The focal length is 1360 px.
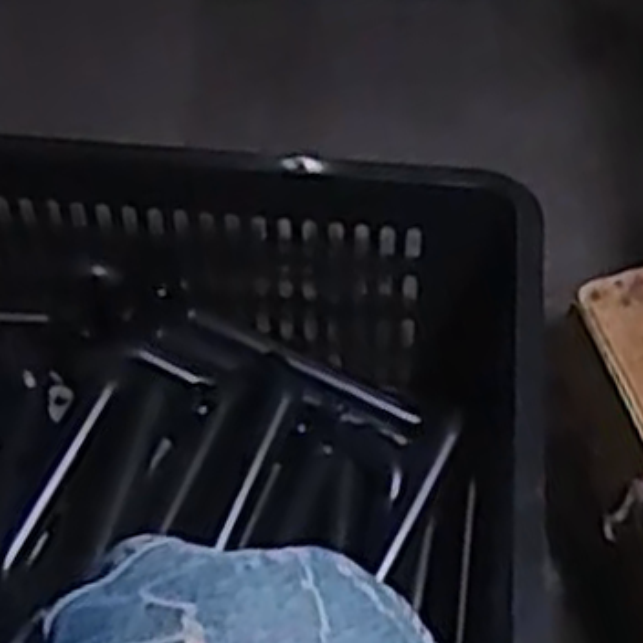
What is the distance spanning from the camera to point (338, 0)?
145.1 cm

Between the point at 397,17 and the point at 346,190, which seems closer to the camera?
the point at 346,190

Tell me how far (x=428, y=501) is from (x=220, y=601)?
349 millimetres

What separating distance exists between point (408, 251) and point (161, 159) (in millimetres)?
165

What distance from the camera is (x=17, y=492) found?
0.801 meters

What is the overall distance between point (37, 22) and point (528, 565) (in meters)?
1.062

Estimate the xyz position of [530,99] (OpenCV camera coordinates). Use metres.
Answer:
(0.210, -0.222, 1.356)

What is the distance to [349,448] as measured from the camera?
0.851 metres

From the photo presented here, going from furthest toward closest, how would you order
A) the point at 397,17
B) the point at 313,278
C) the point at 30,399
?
the point at 397,17
the point at 313,278
the point at 30,399

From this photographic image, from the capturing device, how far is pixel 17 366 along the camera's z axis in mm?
824

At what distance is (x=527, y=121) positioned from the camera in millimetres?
1350

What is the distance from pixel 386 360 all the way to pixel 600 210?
0.468 m

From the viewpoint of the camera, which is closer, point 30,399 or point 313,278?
point 30,399

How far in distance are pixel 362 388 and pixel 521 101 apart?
0.553 metres

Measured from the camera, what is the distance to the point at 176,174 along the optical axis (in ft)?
2.738

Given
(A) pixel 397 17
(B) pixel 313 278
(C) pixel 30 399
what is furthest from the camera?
(A) pixel 397 17

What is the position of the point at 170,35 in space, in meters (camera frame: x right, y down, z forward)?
(-0.164, -0.312, 1.500)

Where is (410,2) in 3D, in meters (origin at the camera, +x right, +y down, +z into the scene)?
(0.094, -0.337, 1.439)

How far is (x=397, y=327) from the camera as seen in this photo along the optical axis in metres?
0.918

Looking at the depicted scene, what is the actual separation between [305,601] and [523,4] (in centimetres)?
104.0

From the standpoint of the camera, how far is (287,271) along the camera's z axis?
0.893m

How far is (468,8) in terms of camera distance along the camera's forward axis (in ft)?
4.664
